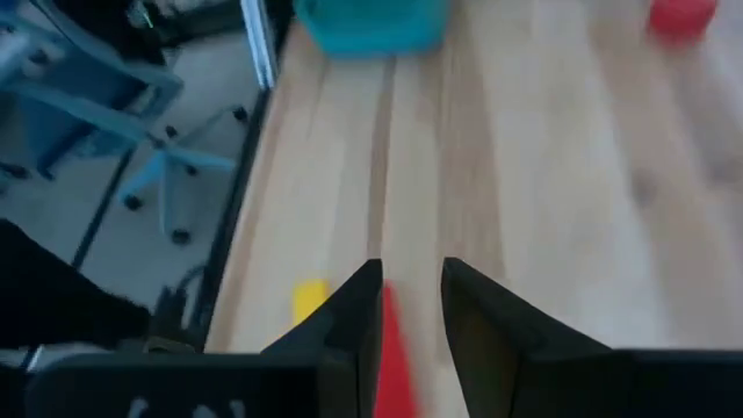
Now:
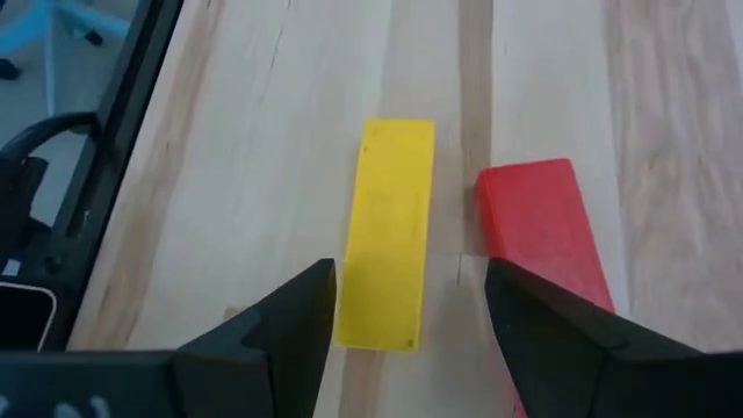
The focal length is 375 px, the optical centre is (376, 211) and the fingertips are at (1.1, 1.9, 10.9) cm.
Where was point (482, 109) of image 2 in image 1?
[378, 255]
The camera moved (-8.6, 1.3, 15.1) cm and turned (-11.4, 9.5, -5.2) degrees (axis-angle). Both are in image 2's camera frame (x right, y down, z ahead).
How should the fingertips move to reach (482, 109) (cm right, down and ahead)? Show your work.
Match in image 1: (378, 255)
Lens distortion: small
With the camera's turn undone = (378, 255) rotated by (11.4, -9.5, 5.2) degrees = (315, 177)
Disparity in x = 315 - 482 = -167 px
Pixels from centre = 315 - 376 = -61 px
Depth = (focal length × move right - pixels from centre × move ahead) / disparity = (375 × (-8.6) - (-61) × 15.1) / (-167) = (-3225 - (-921.1)) / (-167) = -2303.9 / (-167) = 13.8 cm
Right of the camera = (x - centre x) × depth / focal length = (482 - 376) × 13.8 / 375 = 3.9 cm
Down from the camera = (y - centre y) × depth / focal length = (109 - 211) × 13.8 / 375 = -3.8 cm
From the fingertips = (right, down, depth) - fingertips = (3.9, -3.8, 13.8) - (1.1, 1.9, 10.9) = (2.8, -5.7, 2.9) cm
Between the fingers? no
